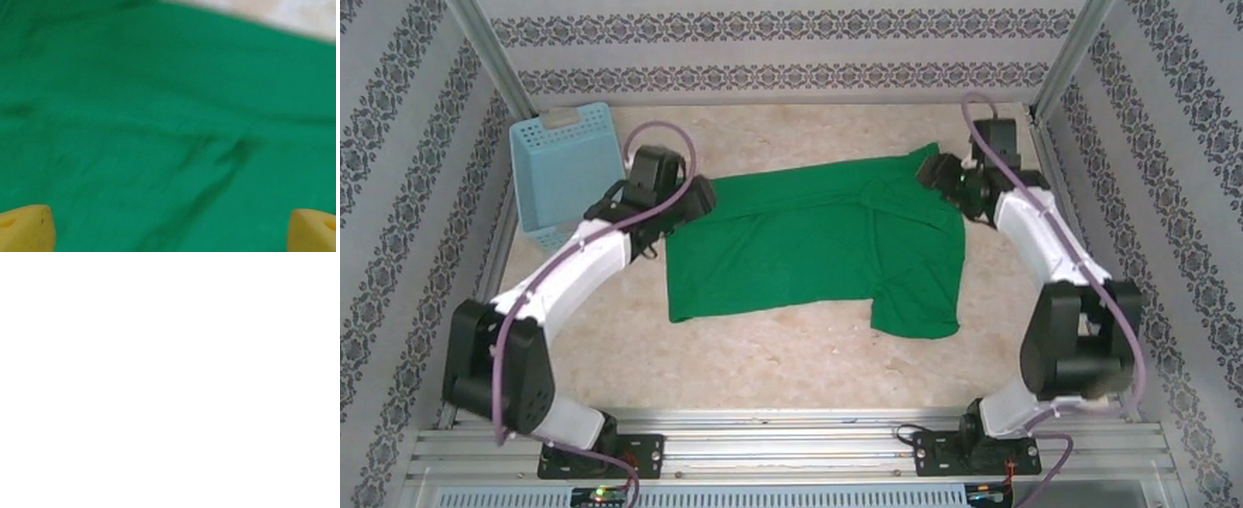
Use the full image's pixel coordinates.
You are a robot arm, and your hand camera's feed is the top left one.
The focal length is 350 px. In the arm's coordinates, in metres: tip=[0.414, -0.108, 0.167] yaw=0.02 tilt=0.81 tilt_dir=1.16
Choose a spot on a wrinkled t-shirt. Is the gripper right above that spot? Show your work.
Wrinkled t-shirt: pixel (201, 148)
Going straight down, the gripper lands at: (76, 205)
Error right in the picture: about 0.086 m
Error up in the picture: about 0.040 m
Picture right, in the arm's axes = (cos(yaw), sin(yaw)) = (cos(0.02), sin(0.02)) = (1.000, 0.020)
Picture up, in the arm's axes = (-sin(yaw), cos(yaw)) = (-0.020, 1.000)
Move = error right * picture right + error up * picture up = 0.086 * (1.000, 0.020) + 0.040 * (-0.020, 1.000) = (0.085, 0.042) m
Goal = tip + move = (0.414, -0.108) + (0.085, 0.042) = (0.499, -0.066) m
Length of the move = sqrt(0.085^2 + 0.042^2) = 0.095 m
Lined up (within 0.02 m)? 0.095 >= 0.02, so no
